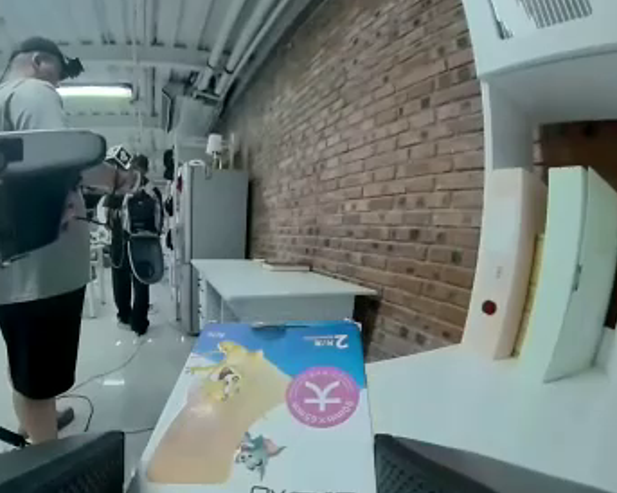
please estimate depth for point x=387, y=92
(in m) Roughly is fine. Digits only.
1.12
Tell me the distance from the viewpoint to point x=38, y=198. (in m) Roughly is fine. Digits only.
0.16
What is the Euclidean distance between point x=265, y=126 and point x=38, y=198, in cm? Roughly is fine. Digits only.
233
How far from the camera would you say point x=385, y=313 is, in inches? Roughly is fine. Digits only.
42
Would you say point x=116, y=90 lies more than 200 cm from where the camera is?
yep
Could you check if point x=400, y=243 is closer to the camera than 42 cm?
nope
